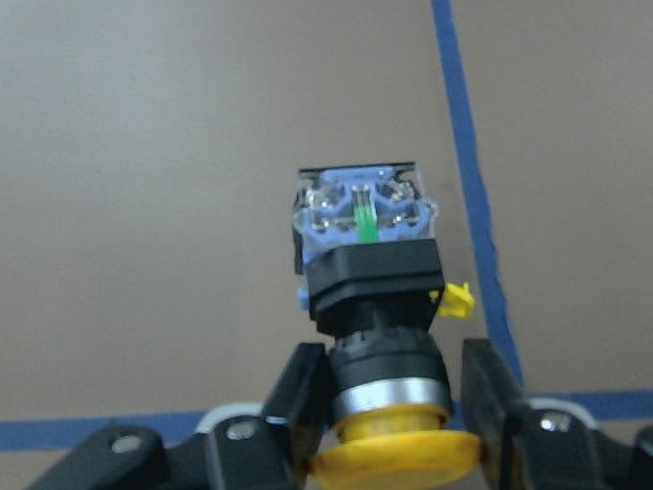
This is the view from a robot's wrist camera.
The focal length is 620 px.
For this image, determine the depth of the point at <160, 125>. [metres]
I'd estimate 0.278m.
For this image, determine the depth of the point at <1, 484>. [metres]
I'd estimate 0.207m.
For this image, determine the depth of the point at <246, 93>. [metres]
I'd estimate 0.286m.
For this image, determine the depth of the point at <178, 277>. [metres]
I'd estimate 0.241m.
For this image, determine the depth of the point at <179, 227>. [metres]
I'd estimate 0.252m.
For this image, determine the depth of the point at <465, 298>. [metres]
I'd estimate 0.153m.
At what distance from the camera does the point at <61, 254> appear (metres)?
It's roughly 0.247m from the lens.
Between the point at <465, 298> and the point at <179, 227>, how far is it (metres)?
Around 0.138m.
